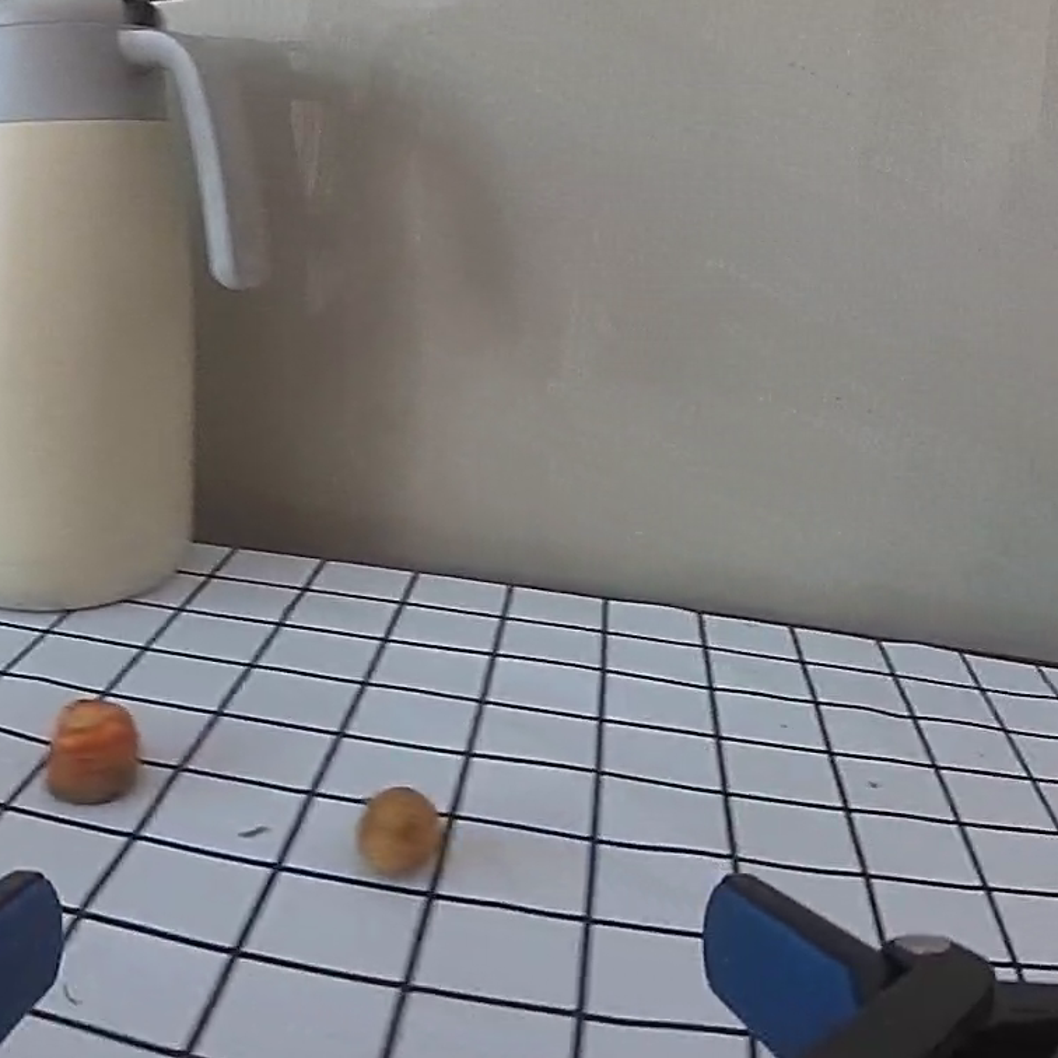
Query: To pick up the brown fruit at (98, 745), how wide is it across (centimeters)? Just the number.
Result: 3.0
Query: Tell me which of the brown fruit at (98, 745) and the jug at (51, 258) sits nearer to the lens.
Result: brown fruit
